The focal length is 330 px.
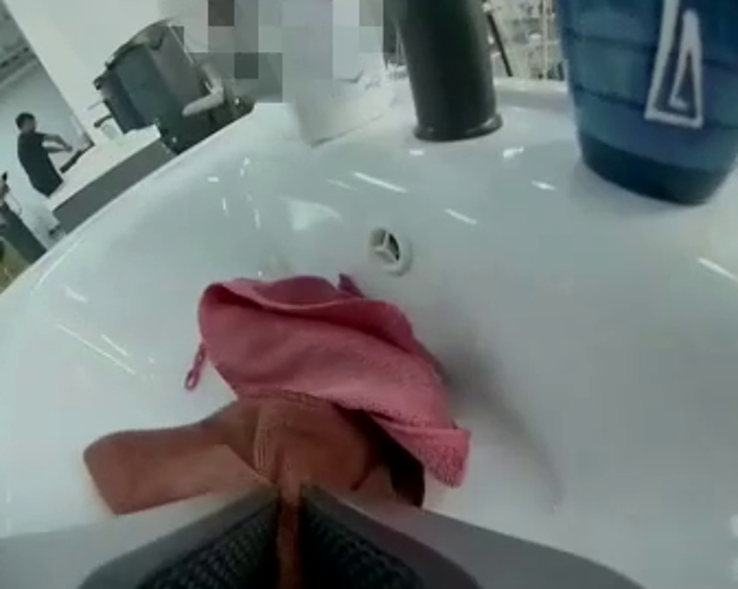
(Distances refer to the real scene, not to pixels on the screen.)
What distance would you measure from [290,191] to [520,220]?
138 mm

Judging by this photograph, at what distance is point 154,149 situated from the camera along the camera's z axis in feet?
2.692

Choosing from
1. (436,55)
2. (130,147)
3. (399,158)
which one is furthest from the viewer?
(130,147)

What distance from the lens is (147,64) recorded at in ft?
5.673

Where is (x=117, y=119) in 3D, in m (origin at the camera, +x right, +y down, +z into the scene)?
(-2.046, -1.571, 2.139)

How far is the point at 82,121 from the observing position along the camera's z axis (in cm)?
182.4

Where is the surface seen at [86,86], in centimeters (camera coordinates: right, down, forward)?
(-204.6, -169.0, 174.1)

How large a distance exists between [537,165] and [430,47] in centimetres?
7.0

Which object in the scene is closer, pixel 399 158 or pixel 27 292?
pixel 399 158

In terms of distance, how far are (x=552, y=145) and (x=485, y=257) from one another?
61 millimetres

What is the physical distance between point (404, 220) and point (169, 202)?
0.694ft

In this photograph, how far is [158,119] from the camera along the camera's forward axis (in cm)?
208.0

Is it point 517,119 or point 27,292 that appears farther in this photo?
point 27,292

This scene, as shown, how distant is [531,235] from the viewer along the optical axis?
117 mm

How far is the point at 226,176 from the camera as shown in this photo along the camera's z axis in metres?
0.248

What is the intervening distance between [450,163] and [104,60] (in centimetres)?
343.6

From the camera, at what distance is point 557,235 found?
4.37 inches

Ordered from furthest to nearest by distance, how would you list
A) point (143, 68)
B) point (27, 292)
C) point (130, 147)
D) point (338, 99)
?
1. point (143, 68)
2. point (130, 147)
3. point (27, 292)
4. point (338, 99)

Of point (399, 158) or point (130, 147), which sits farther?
point (130, 147)

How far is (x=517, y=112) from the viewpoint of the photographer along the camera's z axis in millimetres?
155

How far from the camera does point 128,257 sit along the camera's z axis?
0.219 metres

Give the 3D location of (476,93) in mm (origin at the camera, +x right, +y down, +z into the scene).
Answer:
(52, -92, 144)

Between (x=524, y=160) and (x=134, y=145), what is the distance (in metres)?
1.062
